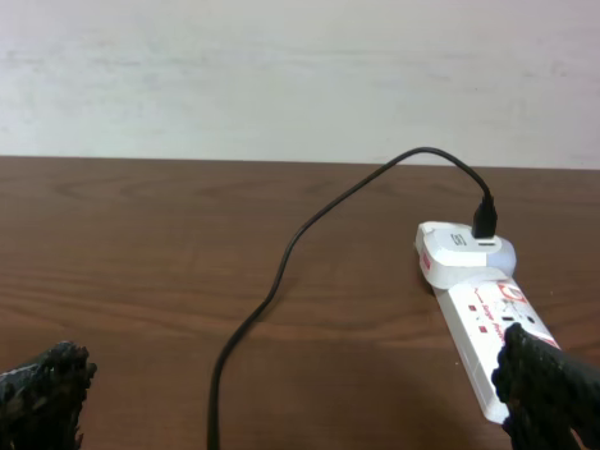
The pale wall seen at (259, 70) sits 553 mm from the camera.
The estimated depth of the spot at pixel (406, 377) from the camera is 295 mm.
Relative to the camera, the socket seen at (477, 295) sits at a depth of 330 mm.
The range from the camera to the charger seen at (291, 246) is 413 mm.
